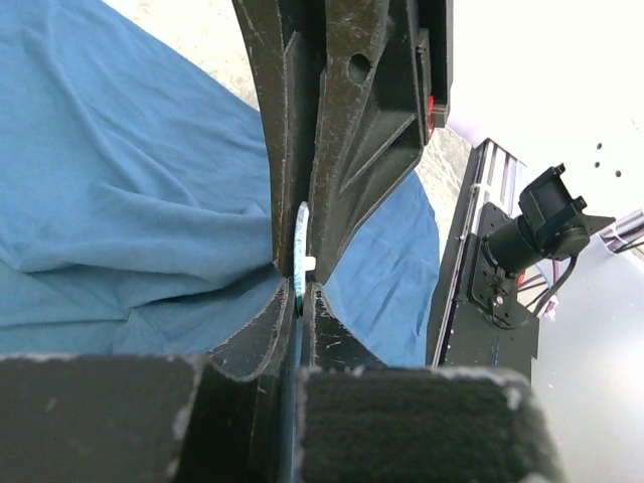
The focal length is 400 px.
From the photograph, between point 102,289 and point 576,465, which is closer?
point 102,289

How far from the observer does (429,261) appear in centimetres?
46.3

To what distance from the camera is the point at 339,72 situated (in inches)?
4.85

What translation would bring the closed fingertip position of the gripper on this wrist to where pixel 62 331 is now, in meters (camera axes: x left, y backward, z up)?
(0.169, -0.115, -0.042)

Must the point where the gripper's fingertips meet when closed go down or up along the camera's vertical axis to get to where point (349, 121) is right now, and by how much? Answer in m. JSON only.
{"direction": "up", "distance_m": 0.058}

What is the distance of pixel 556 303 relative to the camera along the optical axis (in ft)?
1.81

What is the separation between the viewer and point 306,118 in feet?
0.46

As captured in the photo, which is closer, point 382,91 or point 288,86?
point 288,86

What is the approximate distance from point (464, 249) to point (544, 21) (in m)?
0.37

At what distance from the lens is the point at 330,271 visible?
0.15 m

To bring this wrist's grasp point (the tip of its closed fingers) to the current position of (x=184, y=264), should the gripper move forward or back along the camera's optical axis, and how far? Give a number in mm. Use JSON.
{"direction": "forward", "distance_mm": 180}

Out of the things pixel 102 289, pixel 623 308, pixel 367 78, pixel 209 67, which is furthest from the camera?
pixel 623 308

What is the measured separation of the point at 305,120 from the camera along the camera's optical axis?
0.14 m

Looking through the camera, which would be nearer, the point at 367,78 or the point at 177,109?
the point at 367,78

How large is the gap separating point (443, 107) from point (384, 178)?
39 mm

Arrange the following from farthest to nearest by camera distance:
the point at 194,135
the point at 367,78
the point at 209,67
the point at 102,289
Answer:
the point at 209,67 → the point at 194,135 → the point at 102,289 → the point at 367,78

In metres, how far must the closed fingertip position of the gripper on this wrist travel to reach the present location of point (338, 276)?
0.25

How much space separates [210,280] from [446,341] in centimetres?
25.7

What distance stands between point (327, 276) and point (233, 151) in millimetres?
310

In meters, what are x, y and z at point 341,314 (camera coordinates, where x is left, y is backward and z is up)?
(-0.020, -0.374, -0.067)

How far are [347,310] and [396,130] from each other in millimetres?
249

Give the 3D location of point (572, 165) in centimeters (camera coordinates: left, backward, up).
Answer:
(-26.6, -41.3, 8.3)

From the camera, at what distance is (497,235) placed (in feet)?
1.69

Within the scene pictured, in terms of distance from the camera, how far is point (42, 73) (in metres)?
0.37

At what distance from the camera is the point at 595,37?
573 millimetres

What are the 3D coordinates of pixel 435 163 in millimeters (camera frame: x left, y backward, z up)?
(-176, -603, 124)

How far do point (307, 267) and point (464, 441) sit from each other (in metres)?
0.11
